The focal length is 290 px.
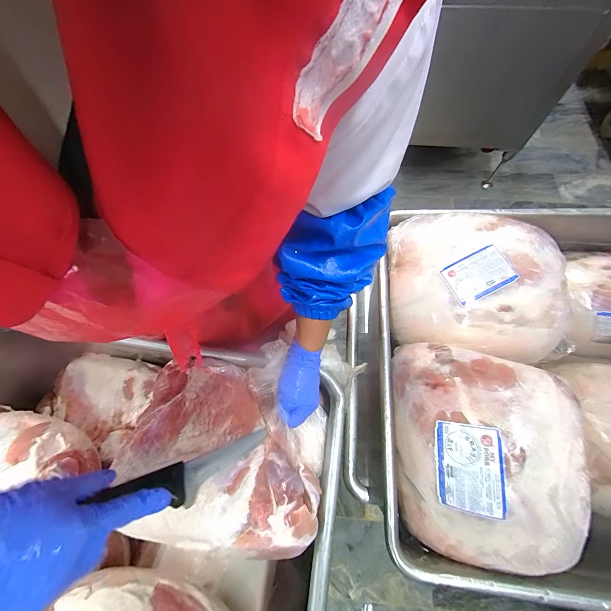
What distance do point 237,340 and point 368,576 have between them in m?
0.95

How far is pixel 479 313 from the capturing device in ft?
1.63

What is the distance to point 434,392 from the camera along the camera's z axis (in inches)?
16.72

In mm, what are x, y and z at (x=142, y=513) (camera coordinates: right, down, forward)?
(-135, 172, 237)

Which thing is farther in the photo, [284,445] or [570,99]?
[570,99]

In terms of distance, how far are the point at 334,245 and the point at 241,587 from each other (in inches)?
25.18

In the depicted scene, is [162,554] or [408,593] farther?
[408,593]

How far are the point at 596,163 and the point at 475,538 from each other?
2056mm

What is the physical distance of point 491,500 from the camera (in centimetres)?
35.9

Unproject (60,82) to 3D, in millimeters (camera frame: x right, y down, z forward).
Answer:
(-110, -100, 128)

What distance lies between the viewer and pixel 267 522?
0.33 m

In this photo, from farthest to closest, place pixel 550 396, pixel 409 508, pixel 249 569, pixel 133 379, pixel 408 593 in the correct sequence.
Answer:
pixel 408 593 → pixel 133 379 → pixel 249 569 → pixel 409 508 → pixel 550 396

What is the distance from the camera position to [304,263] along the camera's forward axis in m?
0.32

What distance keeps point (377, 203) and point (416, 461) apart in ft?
1.20

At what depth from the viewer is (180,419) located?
38.0cm

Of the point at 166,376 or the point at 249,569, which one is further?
the point at 249,569

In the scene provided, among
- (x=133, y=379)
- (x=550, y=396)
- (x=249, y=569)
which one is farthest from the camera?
(x=133, y=379)

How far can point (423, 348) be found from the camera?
19.36 inches

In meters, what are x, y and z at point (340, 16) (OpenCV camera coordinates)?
(0.013, -0.109, 0.107)

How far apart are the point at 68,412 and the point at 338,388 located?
589 mm

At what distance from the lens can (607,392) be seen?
1.777 feet

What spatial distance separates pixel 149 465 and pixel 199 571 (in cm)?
35.1

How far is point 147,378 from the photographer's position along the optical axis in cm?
62.8
